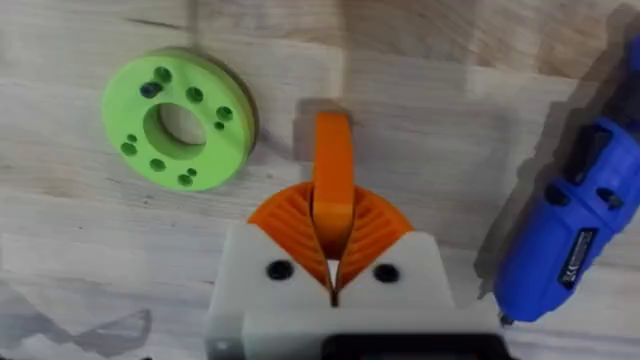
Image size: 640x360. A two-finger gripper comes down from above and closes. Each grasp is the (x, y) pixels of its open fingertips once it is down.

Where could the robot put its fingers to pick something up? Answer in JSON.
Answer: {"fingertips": [[107, 54], [182, 118]]}

